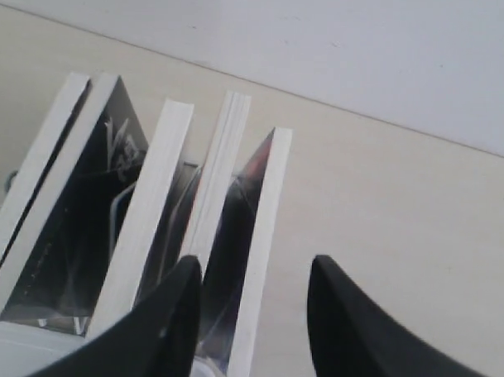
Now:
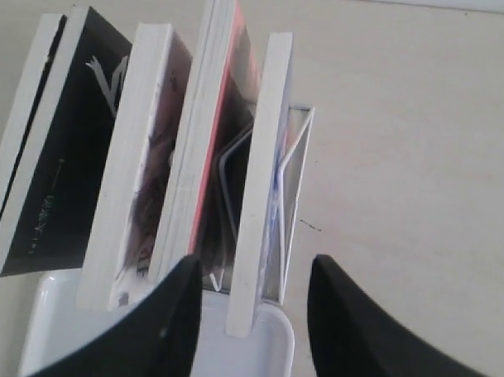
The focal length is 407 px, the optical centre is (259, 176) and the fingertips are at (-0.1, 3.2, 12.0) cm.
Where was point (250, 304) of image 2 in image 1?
[250, 352]
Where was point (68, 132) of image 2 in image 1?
[79, 180]
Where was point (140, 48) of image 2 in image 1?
[167, 118]
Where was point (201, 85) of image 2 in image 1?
[219, 160]
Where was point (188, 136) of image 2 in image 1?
[204, 201]
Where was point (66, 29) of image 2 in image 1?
[93, 90]
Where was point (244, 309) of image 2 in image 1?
[245, 356]
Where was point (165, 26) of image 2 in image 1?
[190, 106]
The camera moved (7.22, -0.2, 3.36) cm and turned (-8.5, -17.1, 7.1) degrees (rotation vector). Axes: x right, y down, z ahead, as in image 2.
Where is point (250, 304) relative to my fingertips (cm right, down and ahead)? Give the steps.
Match in image 1: (250, 352)
Lens distortion: small
With the camera's turn undone = (250, 352) rotated by (8.5, 17.1, -7.1) degrees = (390, 282)
Parallax in x = 390 - 250 = 140 px
Pixels from centre = 390 - 259 = 131 px
Depth = (focal length × move right - pixels from centre × move ahead) / parallax = (407 × 7.22 - 131 × 3.36) / 140 = (2938.54 - 440.16) / 140 = 2498.38 / 140 = 17.8 cm
Right of the camera = (x - centre x) × depth / focal length = (250 - 259) × 17.8 / 407 = -0.4 cm
Down from the camera = (y - centre y) × depth / focal length = (304 - 176) × 17.8 / 407 = 5.6 cm
Offset = (right, down, depth) - fingertips = (-0.4, 5.6, 17.8) - (-0.1, 3.2, 12.0) = (-0.3, 2.4, 5.8) cm
Between the fingers? no
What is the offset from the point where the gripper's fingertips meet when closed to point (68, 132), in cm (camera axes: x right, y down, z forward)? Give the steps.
Match in image 1: (79, 180)
Lens distortion: small
With the camera's turn undone = (79, 180) rotated by (8.5, 17.1, -7.1) degrees = (208, 135)
Parallax in x = 208 - 68 = 140 px
Pixels from centre = 208 - 259 = -51 px
Depth = (focal length × move right - pixels from centre × move ahead) / parallax = (407 × 7.22 - (-51) × 3.36) / 140 = (2938.54 - (-171.36)) / 140 = 3109.9 / 140 = 22.2 cm
Right of the camera = (x - centre x) × depth / focal length = (68 - 259) × 22.2 / 407 = -10.4 cm
Down from the camera = (y - centre y) × depth / focal length = (132 - 176) × 22.2 / 407 = -2.4 cm
Offset = (right, down, depth) - fingertips = (-10.4, -2.4, 22.2) - (-0.1, 3.2, 12.0) = (-10.3, -5.6, 10.2) cm
Between the fingers? no
